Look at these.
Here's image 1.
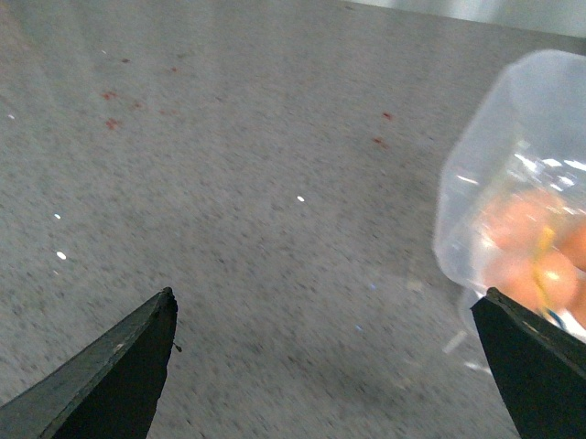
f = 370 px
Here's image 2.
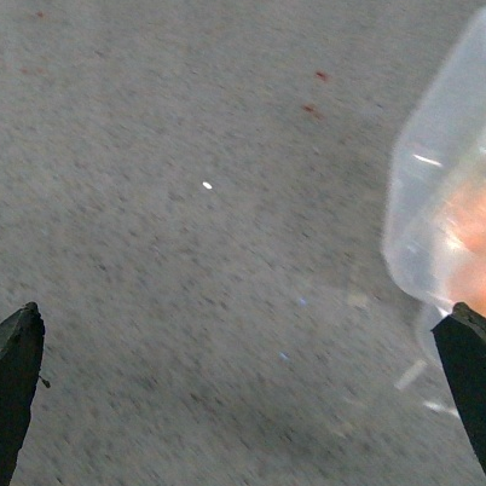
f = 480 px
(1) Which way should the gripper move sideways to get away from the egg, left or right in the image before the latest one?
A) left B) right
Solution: A
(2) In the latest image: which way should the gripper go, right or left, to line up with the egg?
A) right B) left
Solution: A
